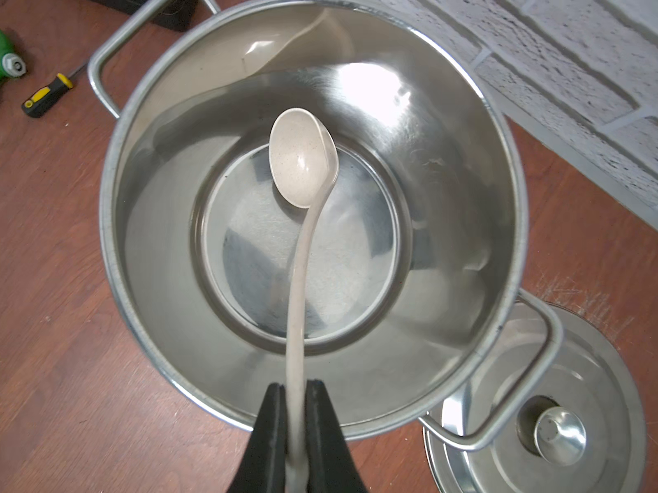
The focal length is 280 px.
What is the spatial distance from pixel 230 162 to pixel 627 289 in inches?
20.46

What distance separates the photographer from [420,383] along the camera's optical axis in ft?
0.606

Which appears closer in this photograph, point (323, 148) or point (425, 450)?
point (323, 148)

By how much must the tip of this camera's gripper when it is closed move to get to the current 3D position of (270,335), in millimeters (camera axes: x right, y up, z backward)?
(-57, -44, -214)

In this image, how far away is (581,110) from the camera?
1.248ft

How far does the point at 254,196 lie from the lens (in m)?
0.321

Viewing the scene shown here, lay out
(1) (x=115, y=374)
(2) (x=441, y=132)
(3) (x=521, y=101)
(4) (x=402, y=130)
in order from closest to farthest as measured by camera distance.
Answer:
(2) (x=441, y=132)
(4) (x=402, y=130)
(1) (x=115, y=374)
(3) (x=521, y=101)

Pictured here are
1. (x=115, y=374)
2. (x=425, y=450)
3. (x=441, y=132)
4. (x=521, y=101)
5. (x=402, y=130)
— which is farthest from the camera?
(x=521, y=101)

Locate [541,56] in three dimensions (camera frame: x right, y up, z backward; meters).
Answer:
(0.245, 0.206, -0.349)

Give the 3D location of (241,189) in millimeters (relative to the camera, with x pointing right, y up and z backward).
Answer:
(-105, 64, -319)

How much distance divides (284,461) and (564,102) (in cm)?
48.9

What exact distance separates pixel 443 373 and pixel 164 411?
29.3cm

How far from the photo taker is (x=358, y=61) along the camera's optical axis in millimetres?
223

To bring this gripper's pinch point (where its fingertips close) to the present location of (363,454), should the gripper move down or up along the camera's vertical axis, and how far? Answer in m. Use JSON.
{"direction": "down", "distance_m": 0.170}

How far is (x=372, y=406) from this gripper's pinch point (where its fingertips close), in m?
0.105

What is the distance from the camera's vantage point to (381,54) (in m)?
0.213

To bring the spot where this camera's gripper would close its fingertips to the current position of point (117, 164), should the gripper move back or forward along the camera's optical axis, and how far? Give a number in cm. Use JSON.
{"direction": "forward", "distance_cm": 5.8}

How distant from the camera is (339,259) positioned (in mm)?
330

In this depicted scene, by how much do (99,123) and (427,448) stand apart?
1.736 feet

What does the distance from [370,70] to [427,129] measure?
0.065m

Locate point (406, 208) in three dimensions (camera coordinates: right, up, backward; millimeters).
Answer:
(86, 41, -325)

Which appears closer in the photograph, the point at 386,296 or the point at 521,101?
the point at 386,296

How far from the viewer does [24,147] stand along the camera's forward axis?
290 mm

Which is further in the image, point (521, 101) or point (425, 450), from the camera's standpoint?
point (521, 101)

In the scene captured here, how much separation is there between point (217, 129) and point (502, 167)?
242mm

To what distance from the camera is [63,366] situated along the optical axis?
0.277 m

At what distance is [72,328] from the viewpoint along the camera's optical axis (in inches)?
11.10
